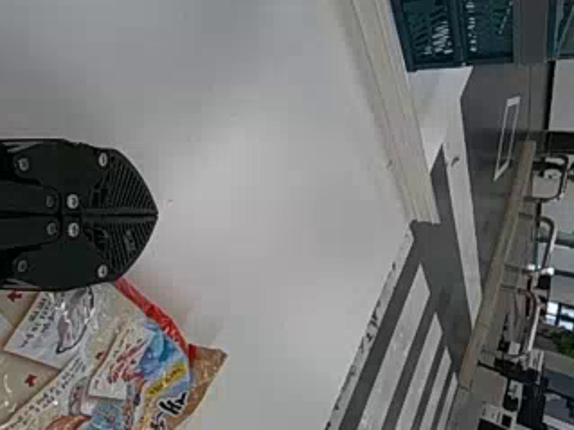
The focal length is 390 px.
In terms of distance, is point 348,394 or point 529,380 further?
point 529,380

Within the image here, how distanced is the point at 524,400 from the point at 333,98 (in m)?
9.787

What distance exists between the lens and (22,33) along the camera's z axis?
16.8 cm

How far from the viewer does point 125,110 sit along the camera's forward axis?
21.3cm

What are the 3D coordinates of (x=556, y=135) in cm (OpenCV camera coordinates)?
(605.6, -178.5, 893.8)

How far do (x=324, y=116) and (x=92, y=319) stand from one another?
10.62 inches

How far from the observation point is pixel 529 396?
8044 millimetres

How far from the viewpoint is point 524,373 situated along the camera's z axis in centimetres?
751.0

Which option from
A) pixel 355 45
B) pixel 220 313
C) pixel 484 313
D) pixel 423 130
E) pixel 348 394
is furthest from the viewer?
pixel 484 313

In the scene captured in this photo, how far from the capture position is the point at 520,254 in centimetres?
746.5

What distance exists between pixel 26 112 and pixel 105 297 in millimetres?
100

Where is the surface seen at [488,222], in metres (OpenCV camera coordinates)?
(2.824, 0.100, 5.579)

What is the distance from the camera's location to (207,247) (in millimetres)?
279

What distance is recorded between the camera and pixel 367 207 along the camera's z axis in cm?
48.6

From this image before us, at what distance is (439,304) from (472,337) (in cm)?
242.7

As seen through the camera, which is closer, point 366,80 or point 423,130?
point 366,80

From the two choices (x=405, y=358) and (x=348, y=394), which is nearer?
(x=348, y=394)

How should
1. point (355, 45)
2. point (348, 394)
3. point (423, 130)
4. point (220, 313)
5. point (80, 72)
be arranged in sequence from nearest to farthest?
point (80, 72) → point (220, 313) → point (355, 45) → point (423, 130) → point (348, 394)

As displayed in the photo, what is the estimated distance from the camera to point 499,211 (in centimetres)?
621.4

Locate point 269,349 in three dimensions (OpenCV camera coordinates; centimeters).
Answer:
(-1.7, 12.5, 36.1)

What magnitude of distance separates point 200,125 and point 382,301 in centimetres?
262.5

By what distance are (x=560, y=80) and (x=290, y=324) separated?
1018.7 centimetres

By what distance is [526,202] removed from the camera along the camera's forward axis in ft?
24.121
